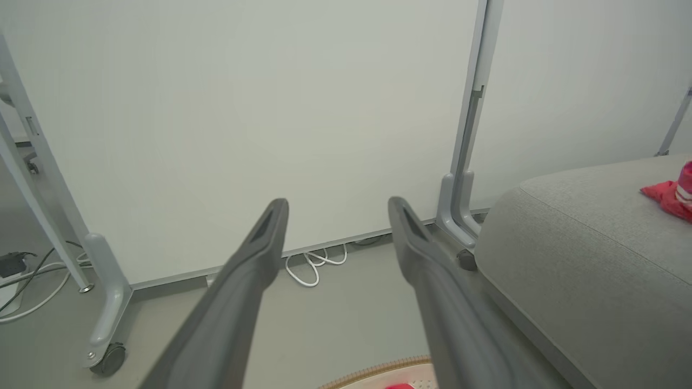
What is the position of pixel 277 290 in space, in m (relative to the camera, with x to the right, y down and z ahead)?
(-0.194, 0.294, 0.735)

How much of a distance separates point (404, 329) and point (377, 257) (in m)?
0.253

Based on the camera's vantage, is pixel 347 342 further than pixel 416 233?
Yes

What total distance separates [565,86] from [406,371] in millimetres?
962

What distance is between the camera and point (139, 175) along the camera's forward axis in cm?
55.8

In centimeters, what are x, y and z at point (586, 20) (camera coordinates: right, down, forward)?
(71.2, -49.4, 74.0)

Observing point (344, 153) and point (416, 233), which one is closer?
point (416, 233)

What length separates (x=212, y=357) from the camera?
5.4 cm

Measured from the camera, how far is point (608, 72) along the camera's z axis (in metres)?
0.857

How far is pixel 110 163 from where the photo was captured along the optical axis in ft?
1.739

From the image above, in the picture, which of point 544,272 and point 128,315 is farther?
point 128,315

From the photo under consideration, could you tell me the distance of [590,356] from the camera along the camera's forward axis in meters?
0.392

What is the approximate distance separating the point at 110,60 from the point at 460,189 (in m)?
0.950

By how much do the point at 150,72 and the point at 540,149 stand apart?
3.766 feet

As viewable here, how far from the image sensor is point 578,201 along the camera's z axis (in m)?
0.460

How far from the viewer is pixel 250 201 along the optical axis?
66.3 centimetres

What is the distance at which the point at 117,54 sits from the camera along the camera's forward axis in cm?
46.1

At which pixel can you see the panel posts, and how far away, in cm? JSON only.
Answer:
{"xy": [465, 140], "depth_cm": 80.4}
